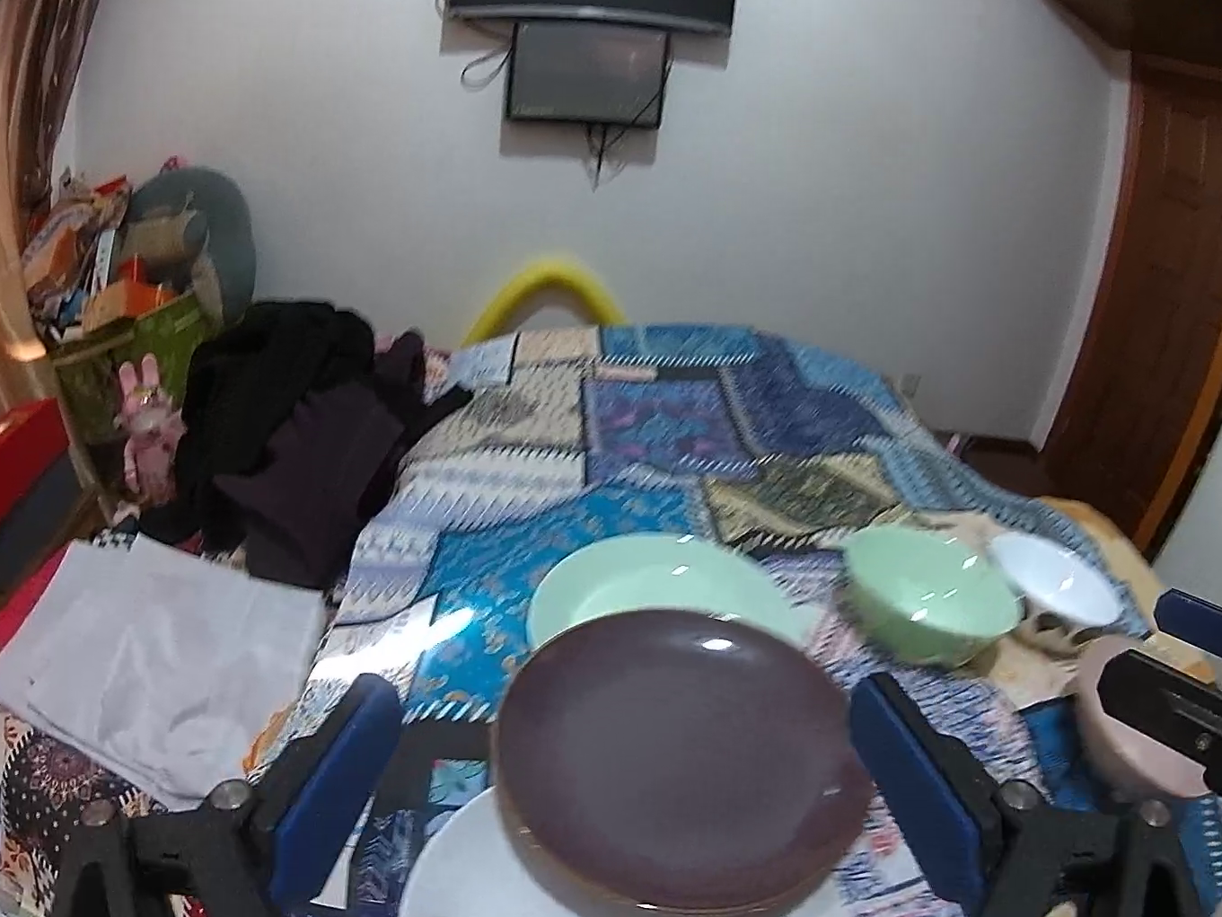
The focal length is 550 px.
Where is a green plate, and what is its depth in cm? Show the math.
Pixel: (633, 572)
Edge pixels: (536, 591), (780, 589)
Size in the image = sqrt((780 - 536)**2 + (591 - 589)**2) = 244 px
Real size ~ 16.9 cm
Distance = focal length * real size / size in the image = 550 * 16.9 / 244 = 38.1 cm
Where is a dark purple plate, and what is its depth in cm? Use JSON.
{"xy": [678, 755], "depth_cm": 25.4}
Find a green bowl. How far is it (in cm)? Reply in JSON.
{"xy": [927, 596], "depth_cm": 37.4}
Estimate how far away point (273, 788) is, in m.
0.07
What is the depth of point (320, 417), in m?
0.53
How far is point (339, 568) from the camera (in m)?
0.48
